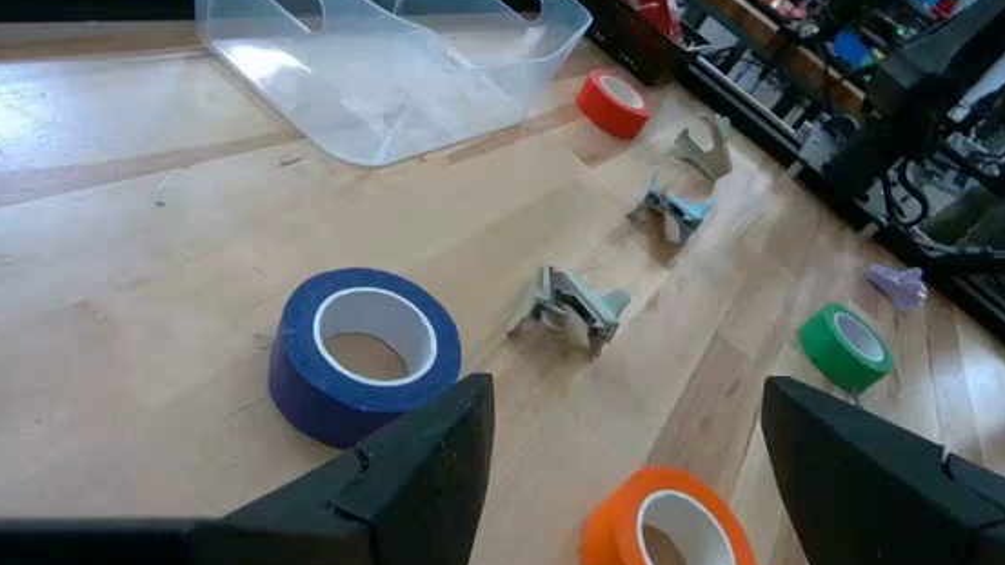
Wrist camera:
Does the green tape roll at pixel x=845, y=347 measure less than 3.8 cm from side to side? No
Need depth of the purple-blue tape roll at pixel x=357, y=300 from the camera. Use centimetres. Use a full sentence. Seen from the camera, the purple-blue tape roll at pixel x=357, y=300 lies at a depth of 21.6 cm.
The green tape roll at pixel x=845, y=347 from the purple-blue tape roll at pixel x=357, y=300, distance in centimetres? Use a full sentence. Going straight from the green tape roll at pixel x=845, y=347 to the purple-blue tape roll at pixel x=357, y=300 covers 31.6 cm.
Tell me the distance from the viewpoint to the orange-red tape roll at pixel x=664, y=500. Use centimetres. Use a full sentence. The camera depth at the orange-red tape roll at pixel x=664, y=500 is 22.8 cm.
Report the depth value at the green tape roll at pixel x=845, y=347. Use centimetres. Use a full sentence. The green tape roll at pixel x=845, y=347 has a depth from the camera of 39.1 cm.
